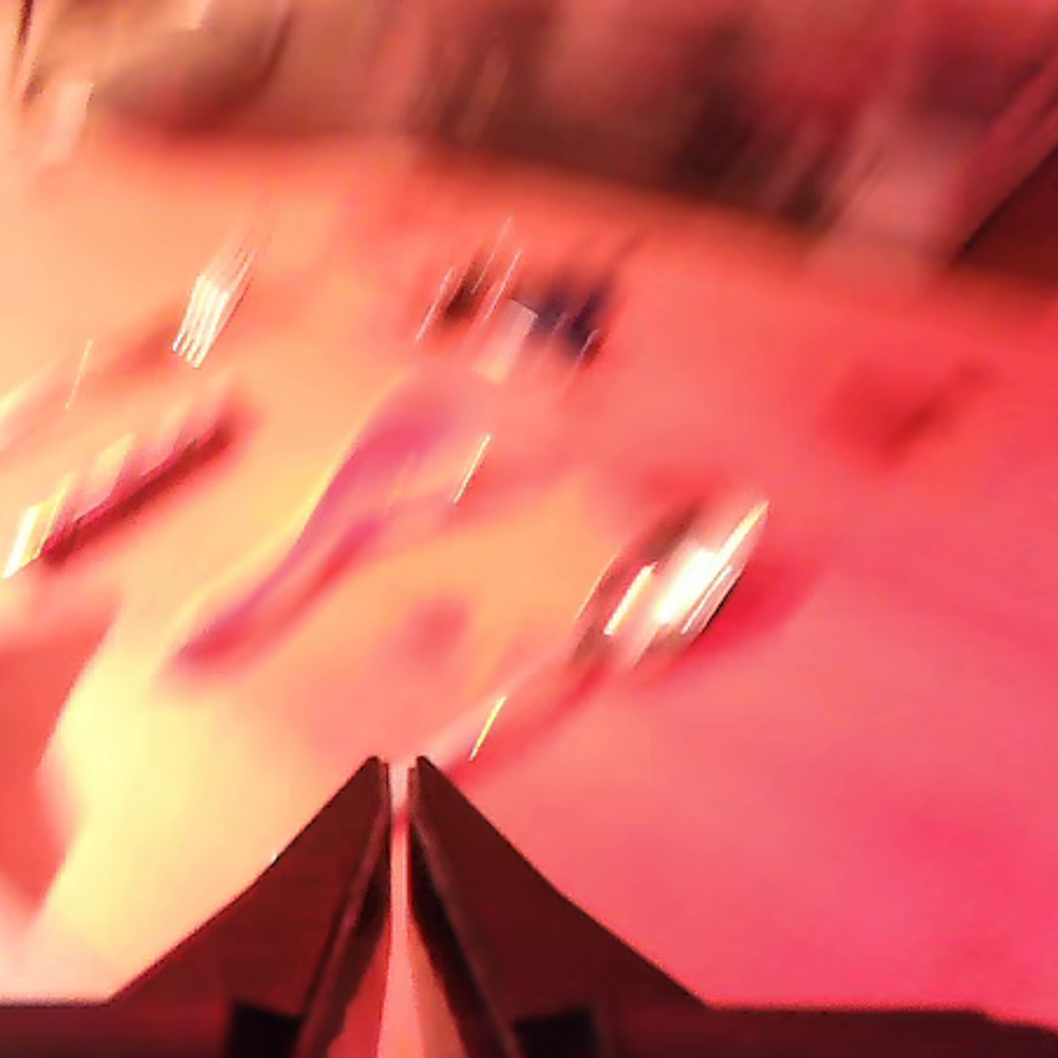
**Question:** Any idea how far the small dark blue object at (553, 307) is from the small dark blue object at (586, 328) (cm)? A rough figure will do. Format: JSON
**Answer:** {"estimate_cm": 2}

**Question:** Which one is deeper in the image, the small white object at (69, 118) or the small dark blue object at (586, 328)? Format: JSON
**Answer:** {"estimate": "small white object"}

